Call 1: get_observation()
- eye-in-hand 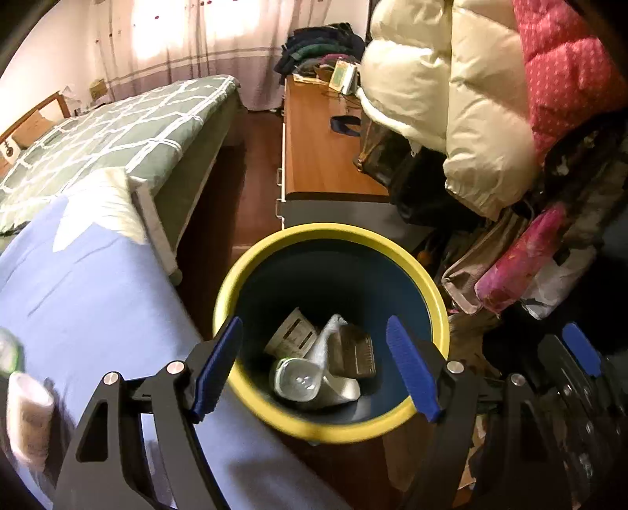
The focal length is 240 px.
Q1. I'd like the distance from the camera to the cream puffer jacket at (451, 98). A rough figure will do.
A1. 17 centimetres.

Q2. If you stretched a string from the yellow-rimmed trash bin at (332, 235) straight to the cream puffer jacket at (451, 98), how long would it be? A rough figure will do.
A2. 21 centimetres.

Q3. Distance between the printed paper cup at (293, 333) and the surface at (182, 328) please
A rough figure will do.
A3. 19 centimetres.

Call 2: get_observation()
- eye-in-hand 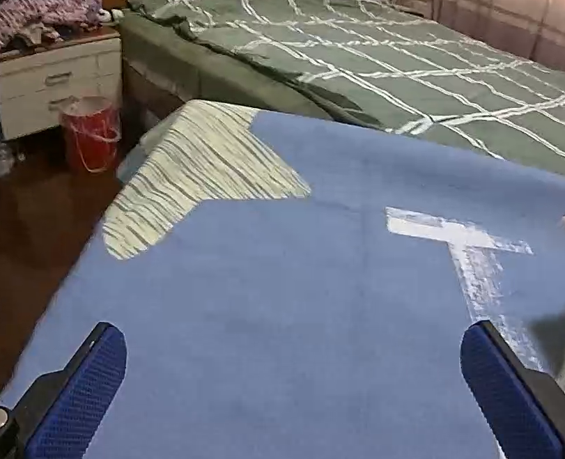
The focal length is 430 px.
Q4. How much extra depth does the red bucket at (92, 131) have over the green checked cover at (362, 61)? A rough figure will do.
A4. 28 centimetres.

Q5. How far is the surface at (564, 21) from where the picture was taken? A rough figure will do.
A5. 224 centimetres.

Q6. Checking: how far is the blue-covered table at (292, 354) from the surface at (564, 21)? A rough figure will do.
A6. 319 centimetres.

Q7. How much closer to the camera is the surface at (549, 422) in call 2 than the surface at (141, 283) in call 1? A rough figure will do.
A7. 10 centimetres.

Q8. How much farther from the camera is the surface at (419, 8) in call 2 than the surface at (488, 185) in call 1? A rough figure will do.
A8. 281 centimetres.

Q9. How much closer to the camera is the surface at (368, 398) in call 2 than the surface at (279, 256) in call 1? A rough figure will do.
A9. 9 centimetres.

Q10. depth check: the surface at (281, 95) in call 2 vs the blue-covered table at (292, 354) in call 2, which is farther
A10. The surface at (281, 95) in call 2.

